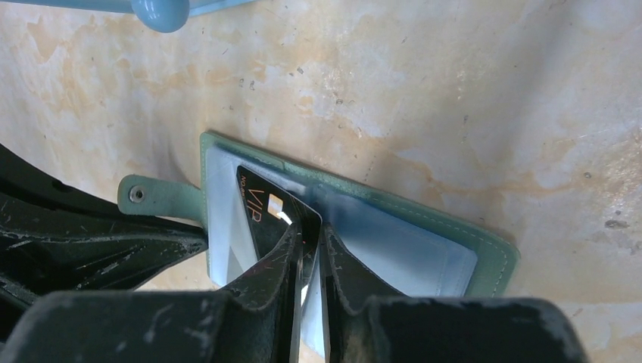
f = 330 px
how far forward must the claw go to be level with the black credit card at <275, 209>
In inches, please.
Something like 0.5in.

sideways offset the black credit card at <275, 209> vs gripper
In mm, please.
Approximately 19mm left.

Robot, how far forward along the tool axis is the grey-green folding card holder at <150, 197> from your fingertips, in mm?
Approx. 30mm.

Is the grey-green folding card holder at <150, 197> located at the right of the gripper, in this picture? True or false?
false

